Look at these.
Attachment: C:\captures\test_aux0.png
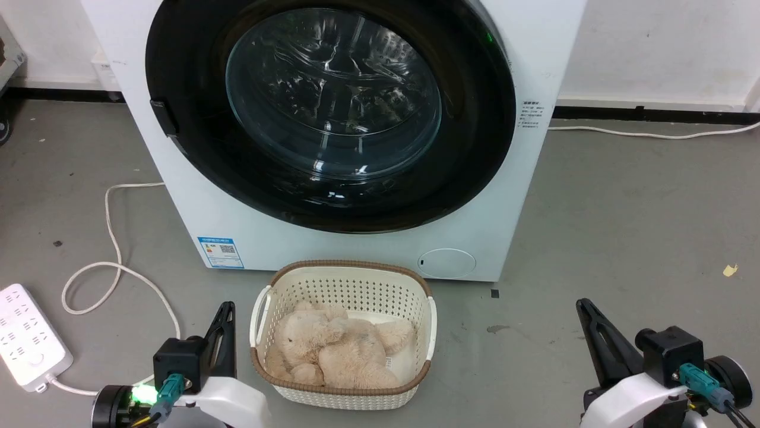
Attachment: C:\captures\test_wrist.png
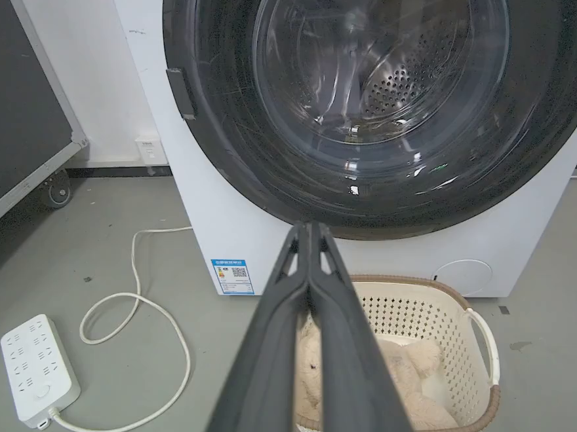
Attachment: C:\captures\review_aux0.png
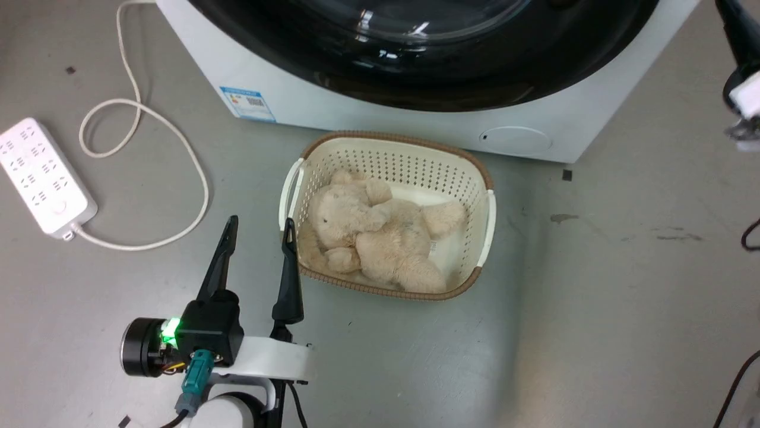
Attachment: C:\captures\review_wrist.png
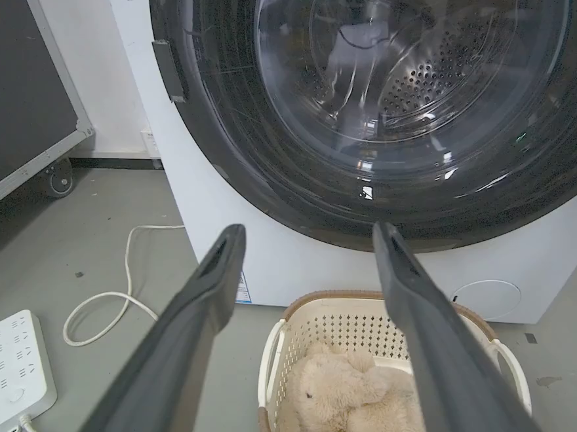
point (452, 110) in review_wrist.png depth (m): 0.37
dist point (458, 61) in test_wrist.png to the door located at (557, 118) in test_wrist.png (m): 0.13
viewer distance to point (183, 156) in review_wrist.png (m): 0.44
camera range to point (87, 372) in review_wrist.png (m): 0.60
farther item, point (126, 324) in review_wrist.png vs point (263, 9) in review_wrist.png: point (126, 324) in review_wrist.png
